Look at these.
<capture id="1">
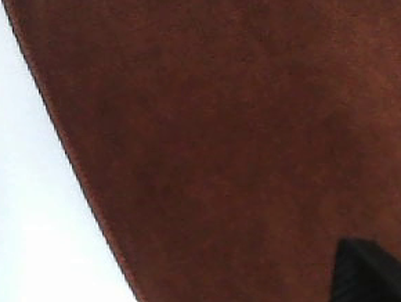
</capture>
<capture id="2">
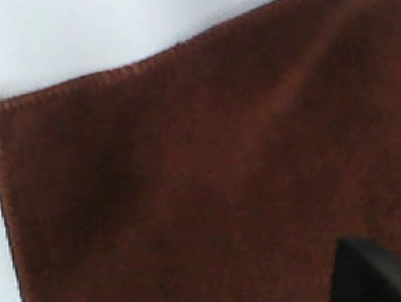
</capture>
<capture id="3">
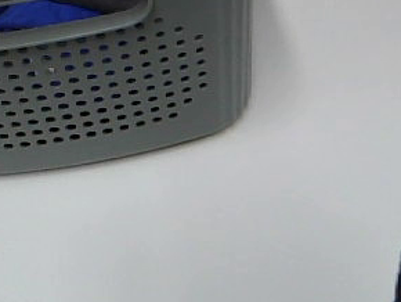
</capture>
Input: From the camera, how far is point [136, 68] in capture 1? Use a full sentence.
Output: From the lens, point [136, 68] in capture 1 is about 13.0 inches away.
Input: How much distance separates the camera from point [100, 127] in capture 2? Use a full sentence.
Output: From the lens, point [100, 127] in capture 2 is about 8.9 inches away.
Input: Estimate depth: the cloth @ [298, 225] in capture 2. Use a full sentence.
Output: In camera coordinates, the cloth @ [298, 225] in capture 2 has a depth of 8.9 inches.
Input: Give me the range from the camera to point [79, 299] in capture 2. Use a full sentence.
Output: The z-distance from the camera to point [79, 299] in capture 2 is 8.8 inches.
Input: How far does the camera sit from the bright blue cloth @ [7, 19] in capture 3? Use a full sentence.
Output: The bright blue cloth @ [7, 19] in capture 3 appears at a camera distance of 14.7 inches.
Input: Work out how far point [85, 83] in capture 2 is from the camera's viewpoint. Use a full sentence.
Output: Seen from the camera, point [85, 83] in capture 2 lies at a depth of 8.9 inches.
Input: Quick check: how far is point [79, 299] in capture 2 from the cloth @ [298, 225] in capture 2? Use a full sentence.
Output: The segment joining point [79, 299] in capture 2 and the cloth @ [298, 225] in capture 2 has a length of 3.0 inches.
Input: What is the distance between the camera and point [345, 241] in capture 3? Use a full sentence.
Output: The photo places point [345, 241] in capture 3 at a depth of 15.8 inches.
